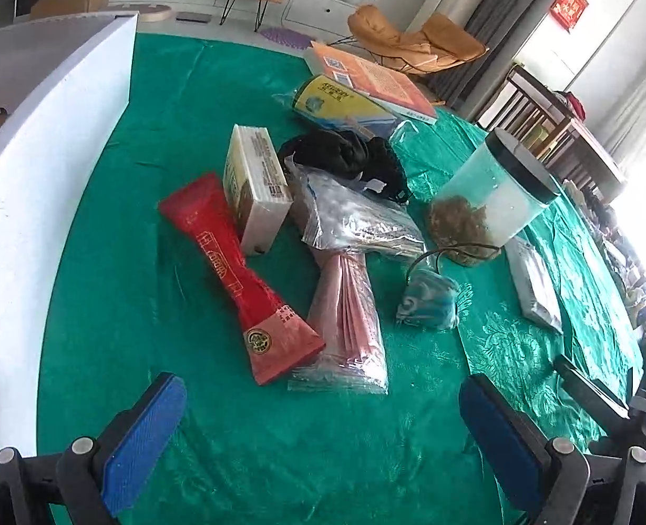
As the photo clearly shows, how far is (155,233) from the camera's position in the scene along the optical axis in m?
0.197

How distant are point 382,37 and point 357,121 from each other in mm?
1787

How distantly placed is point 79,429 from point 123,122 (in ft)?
0.860

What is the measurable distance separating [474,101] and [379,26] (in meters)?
1.016

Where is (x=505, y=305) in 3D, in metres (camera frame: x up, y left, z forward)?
(-0.043, -0.192, 0.300)

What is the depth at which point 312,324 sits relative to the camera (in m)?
0.190

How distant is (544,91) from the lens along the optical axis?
1.639m

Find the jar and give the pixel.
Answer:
(490, 194)

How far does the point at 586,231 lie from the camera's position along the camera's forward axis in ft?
2.106

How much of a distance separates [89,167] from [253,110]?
188 mm

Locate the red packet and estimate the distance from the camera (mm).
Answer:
(238, 279), 172 mm

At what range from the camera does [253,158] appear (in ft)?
0.633

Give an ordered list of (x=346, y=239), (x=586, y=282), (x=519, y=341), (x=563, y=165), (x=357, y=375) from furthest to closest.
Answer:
1. (x=563, y=165)
2. (x=586, y=282)
3. (x=519, y=341)
4. (x=346, y=239)
5. (x=357, y=375)

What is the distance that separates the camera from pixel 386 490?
15.8cm

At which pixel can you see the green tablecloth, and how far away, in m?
(264,473), 0.143 m

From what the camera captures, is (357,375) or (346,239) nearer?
(357,375)

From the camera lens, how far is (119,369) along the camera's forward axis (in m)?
0.143

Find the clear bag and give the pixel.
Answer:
(354, 215)

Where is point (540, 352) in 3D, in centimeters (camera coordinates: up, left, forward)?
(-9.4, -23.5, 28.4)

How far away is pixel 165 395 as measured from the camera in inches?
3.67

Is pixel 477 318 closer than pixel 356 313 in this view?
No
